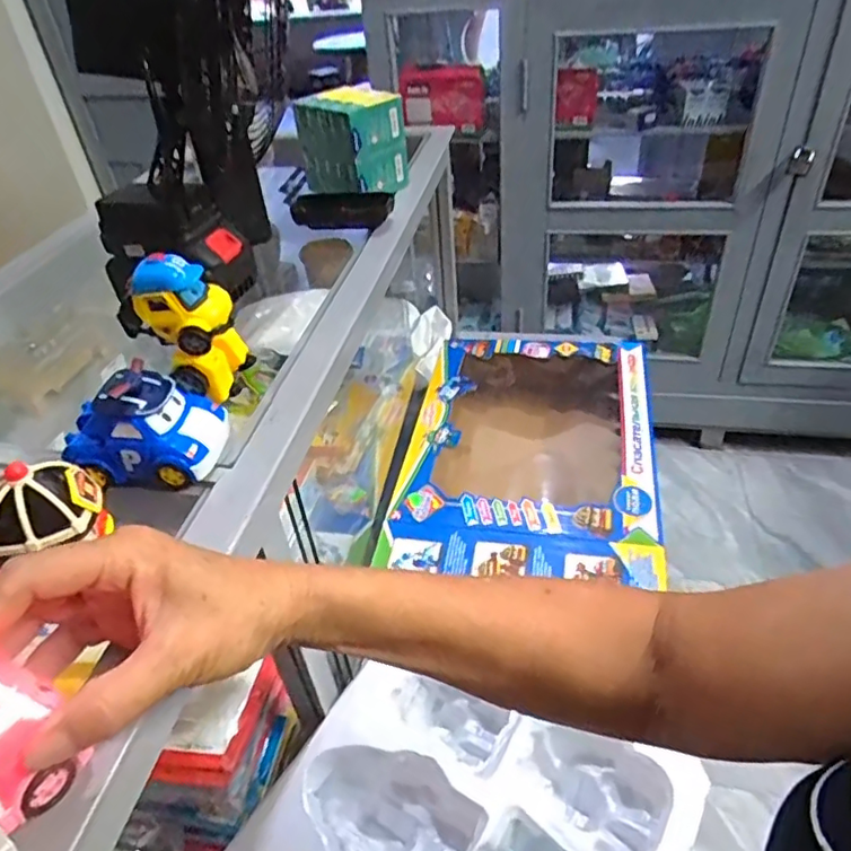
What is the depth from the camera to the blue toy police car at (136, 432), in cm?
40.0
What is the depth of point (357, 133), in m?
0.712
